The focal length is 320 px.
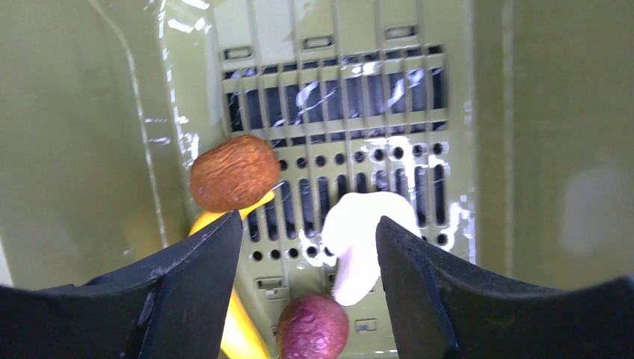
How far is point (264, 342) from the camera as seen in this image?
0.27 metres

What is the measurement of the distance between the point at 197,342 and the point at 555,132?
0.664 feet

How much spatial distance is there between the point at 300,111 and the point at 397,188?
10.0 cm

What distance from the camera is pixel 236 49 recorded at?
0.25 metres

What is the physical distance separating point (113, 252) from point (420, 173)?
0.740ft

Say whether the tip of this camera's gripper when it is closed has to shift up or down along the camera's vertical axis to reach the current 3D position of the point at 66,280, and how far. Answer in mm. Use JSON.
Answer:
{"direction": "down", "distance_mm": 30}

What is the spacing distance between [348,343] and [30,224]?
248 millimetres

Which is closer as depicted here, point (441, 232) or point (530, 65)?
point (530, 65)

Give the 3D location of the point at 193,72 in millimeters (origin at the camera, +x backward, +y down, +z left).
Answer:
(-257, -88, 94)

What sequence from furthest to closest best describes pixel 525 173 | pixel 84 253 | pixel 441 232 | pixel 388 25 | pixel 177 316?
pixel 441 232 > pixel 388 25 > pixel 525 173 > pixel 84 253 > pixel 177 316

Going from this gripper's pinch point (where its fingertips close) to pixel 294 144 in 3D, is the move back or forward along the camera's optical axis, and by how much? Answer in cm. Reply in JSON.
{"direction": "forward", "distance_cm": 11.6}

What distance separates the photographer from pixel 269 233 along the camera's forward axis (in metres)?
0.28

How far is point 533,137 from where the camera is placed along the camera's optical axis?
19.4cm

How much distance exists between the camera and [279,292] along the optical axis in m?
0.28

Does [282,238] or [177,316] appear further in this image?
[282,238]

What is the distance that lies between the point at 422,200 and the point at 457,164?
4.0cm

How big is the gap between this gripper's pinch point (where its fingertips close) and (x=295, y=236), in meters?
0.13

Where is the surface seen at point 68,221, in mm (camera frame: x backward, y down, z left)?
(-163, 20, 124)

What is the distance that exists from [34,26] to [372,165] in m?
0.22

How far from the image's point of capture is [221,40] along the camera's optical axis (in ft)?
0.83

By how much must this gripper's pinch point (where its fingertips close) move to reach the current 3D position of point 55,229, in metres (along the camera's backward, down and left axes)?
(-0.006, 0.004, 0.122)

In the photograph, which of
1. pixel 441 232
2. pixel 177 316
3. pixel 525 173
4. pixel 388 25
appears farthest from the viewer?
pixel 441 232

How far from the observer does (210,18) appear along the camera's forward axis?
249 mm

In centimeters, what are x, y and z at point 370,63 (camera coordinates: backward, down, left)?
(-24.9, -9.2, -4.6)

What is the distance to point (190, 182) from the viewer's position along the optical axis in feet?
0.74

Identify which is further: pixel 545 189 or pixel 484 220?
pixel 484 220

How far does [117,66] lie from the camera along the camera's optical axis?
209 millimetres
